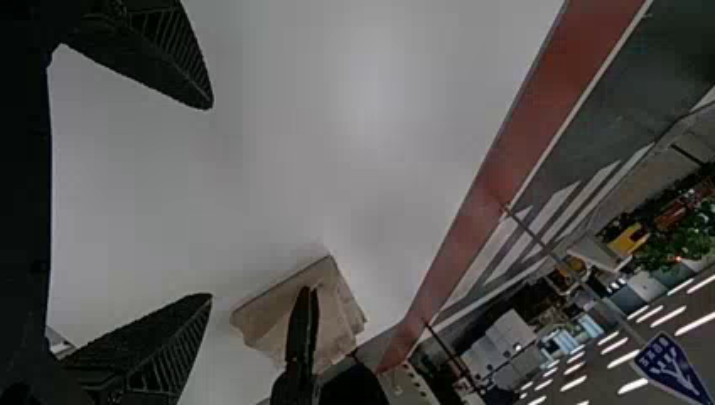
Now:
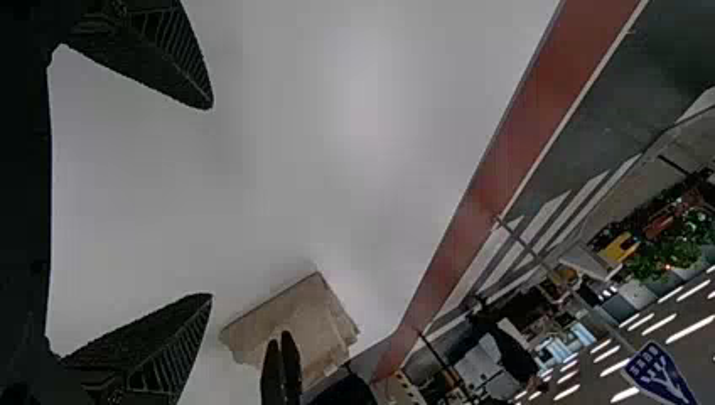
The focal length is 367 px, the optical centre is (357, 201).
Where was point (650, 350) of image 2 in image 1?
[660, 341]
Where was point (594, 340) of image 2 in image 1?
[601, 331]
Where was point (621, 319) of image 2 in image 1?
[629, 311]
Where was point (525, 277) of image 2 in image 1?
[533, 268]
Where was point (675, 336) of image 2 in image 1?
[685, 328]
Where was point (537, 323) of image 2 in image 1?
[544, 314]
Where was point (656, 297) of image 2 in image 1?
[666, 289]
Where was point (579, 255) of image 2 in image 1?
[588, 246]
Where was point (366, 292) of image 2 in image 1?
[374, 279]
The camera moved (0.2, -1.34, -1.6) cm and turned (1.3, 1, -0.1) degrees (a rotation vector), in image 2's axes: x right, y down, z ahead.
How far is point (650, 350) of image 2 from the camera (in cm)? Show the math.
Match in image 1: (660, 341)
Lens distortion: small
With the camera's turn undone = (660, 341) rotated by (-1.3, -1, 0.1) degrees = (652, 349)
Shift in x = 652 - 650 = 2 px, too small to triangulate
Depth by eye: about 280.0 cm
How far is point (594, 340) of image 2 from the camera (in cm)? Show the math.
Match in image 1: (601, 331)
Lens distortion: small
With the camera's turn undone = (601, 331) rotated by (-1.3, -1, 0.1) degrees = (594, 339)
Shift in y = 339 - 340 = -1 px, too small to triangulate
Depth by eye: about 937.4 cm
